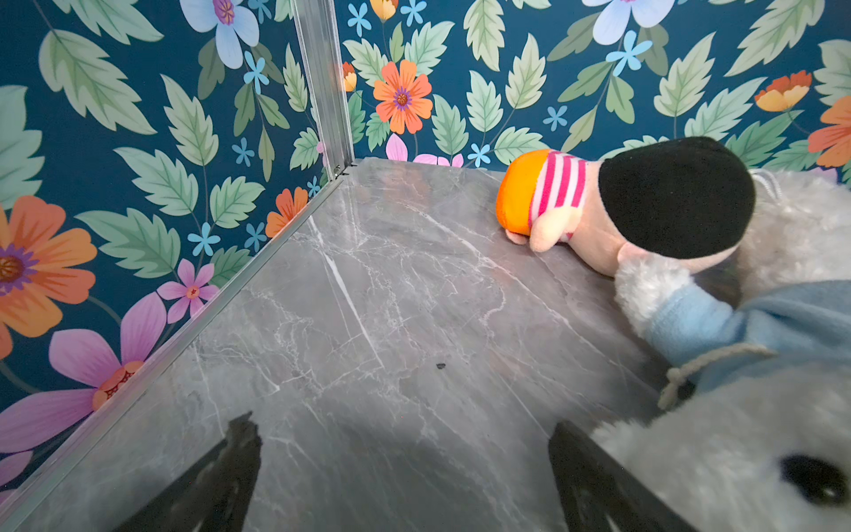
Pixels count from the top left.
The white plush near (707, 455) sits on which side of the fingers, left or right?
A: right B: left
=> A
